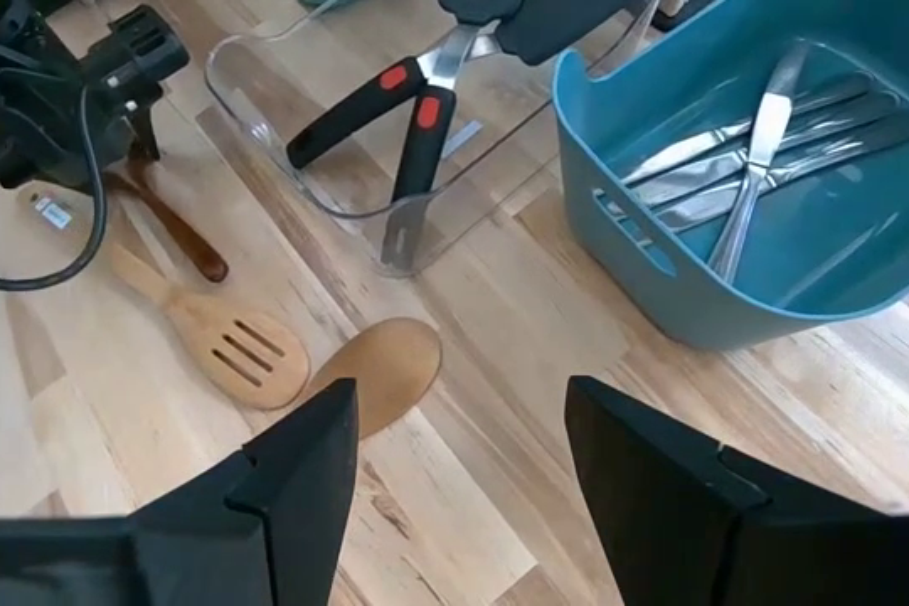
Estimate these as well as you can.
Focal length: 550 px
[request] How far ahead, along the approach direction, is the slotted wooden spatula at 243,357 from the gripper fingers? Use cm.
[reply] 23.3
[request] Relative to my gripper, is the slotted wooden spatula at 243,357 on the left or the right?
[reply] left
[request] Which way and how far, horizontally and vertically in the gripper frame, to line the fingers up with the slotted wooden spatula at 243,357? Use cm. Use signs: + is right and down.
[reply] -12.9, 10.7
